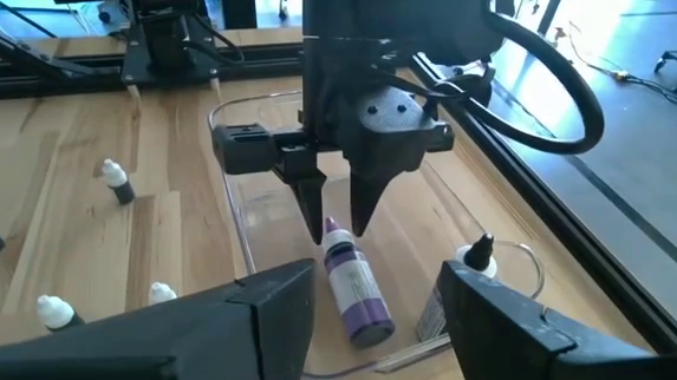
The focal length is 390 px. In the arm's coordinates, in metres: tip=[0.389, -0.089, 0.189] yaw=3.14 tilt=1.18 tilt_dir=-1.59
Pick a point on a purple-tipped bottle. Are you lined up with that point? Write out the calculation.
Purple-tipped bottle: pixel (370, 327)
Where the gripper would land if lowered vertically: below the image
Offset right in the image ≈ 0.012 m
Offset up in the image ≈ 0.073 m
Image right, in the arm's axes = (cos(yaw), sin(yaw)) = (cos(3.14), sin(3.14)) = (-1.000, 0.002)
Image up, in the arm's axes = (-sin(yaw), cos(yaw)) = (-0.002, -1.000)
Move = offset right · image right + offset up · image up = 0.012 · (-1.000, 0.002) + 0.073 · (-0.002, -1.000) = (-0.012, -0.073) m
New position = tip + move = (0.389, -0.089) + (-0.012, -0.073) = (0.377, -0.162) m
Length of the move = √((-0.012)² + (-0.073)²) = 0.074 m
Lined up (within 0.02 m)? 0.074 ≥ 0.02, so no
